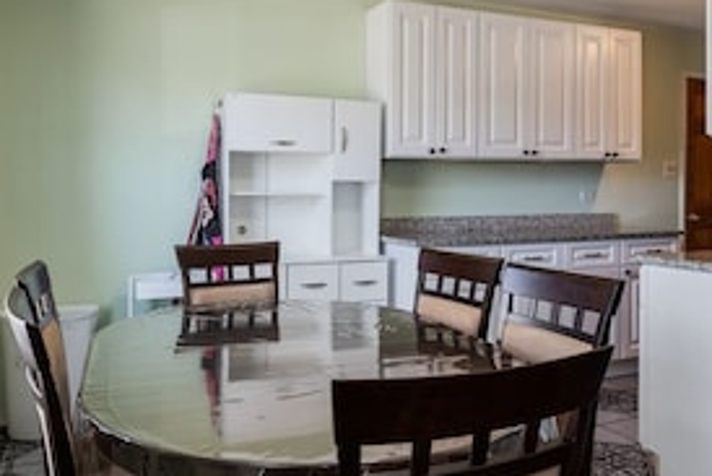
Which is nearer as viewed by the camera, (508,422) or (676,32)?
(508,422)

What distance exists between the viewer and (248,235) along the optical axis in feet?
13.1

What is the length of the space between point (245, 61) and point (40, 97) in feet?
3.76

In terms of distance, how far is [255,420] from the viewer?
1379mm

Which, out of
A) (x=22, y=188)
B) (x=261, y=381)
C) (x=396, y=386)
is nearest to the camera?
(x=396, y=386)

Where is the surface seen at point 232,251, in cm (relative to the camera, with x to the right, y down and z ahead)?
(-51, 5, 276)

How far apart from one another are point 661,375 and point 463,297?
1100 millimetres

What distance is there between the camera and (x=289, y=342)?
2038mm

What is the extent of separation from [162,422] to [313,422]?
303 millimetres

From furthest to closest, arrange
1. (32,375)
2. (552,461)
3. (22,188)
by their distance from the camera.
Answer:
(22,188), (32,375), (552,461)

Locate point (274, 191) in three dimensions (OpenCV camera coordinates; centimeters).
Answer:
(-49, -28, 397)

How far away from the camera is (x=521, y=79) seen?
14.4 feet

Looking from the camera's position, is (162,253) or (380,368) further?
(162,253)

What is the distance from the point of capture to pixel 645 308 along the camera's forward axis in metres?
2.94

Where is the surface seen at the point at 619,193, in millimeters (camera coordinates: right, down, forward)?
(2039, -352, 5253)

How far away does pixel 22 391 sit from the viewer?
10.9 feet

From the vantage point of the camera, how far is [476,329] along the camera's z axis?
227 cm

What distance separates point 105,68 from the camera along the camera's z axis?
143 inches

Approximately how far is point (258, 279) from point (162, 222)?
1242 mm

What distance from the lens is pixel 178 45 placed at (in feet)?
12.4

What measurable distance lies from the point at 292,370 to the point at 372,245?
2422mm

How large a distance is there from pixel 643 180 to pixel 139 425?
192 inches

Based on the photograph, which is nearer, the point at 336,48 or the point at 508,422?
the point at 508,422
